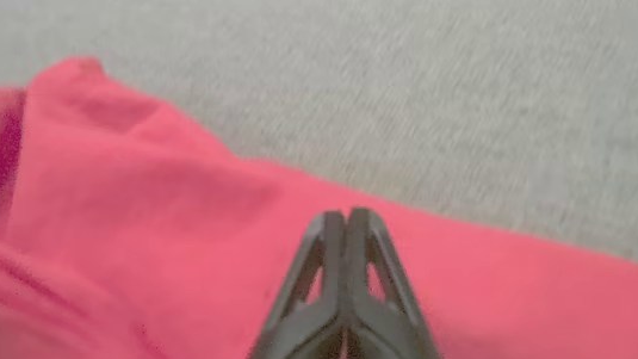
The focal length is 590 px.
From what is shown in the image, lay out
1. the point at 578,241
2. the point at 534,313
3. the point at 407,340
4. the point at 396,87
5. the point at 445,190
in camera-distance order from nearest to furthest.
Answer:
the point at 407,340, the point at 534,313, the point at 578,241, the point at 445,190, the point at 396,87

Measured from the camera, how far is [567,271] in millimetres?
118

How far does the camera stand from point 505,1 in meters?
0.235

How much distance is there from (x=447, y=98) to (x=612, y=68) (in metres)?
0.056

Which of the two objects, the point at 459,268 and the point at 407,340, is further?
the point at 459,268

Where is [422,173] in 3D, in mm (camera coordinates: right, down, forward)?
(32, -2, 178)

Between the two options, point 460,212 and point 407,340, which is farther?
point 460,212

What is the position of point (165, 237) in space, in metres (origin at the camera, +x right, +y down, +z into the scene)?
(-0.034, 0.013, 0.131)

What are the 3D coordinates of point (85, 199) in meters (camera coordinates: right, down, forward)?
(-0.056, 0.005, 0.141)

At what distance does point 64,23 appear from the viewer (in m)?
0.299

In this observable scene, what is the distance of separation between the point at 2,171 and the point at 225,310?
91mm

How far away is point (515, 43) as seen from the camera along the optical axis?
0.213m

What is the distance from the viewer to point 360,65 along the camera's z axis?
0.727ft

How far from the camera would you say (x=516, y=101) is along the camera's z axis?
0.191m

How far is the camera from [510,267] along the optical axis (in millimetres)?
121

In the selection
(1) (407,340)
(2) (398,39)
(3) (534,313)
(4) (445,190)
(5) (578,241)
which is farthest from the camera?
(2) (398,39)

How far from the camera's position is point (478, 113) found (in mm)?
190

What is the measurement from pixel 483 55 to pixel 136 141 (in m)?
0.127

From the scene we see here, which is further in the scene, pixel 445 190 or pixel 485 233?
pixel 445 190

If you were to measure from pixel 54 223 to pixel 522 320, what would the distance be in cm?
10.6

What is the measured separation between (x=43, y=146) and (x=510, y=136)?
133 millimetres

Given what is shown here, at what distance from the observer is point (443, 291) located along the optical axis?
0.119 metres

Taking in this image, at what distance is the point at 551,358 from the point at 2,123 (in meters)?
0.157
